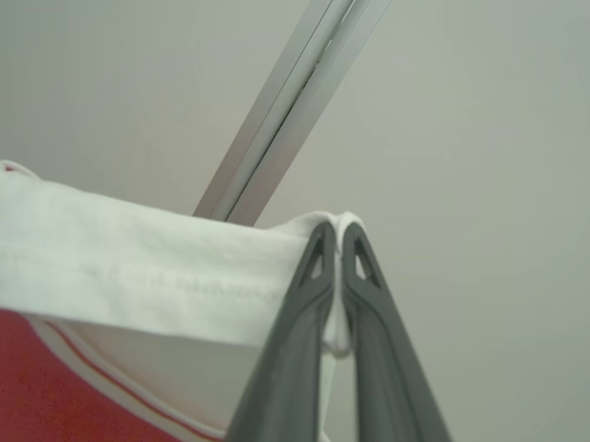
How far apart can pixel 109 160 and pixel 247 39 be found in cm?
20.7

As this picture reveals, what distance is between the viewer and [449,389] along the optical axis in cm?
42.0

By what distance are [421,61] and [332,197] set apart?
17.6 cm

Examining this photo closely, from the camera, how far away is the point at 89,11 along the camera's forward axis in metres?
0.39

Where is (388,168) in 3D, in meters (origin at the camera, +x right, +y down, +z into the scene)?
(0.105, -0.059, 0.381)

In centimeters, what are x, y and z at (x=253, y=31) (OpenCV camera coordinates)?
(-4.4, -20.5, 37.9)

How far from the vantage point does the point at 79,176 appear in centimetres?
42.9

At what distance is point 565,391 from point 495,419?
0.10 metres

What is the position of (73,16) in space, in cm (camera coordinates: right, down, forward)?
(-23.7, -22.1, 39.5)

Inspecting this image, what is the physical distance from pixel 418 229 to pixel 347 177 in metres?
0.10

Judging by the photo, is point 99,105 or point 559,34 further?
point 99,105

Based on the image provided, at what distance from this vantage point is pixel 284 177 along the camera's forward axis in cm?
39.9

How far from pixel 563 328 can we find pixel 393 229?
0.24m

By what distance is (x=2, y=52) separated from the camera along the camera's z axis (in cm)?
41.4

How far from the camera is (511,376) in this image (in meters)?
0.40

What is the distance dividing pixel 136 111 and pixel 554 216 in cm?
48.5

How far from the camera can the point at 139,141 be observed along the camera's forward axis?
41.1 cm

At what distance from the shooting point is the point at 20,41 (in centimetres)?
40.8

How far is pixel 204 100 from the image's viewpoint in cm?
39.4

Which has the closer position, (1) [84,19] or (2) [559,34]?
(2) [559,34]
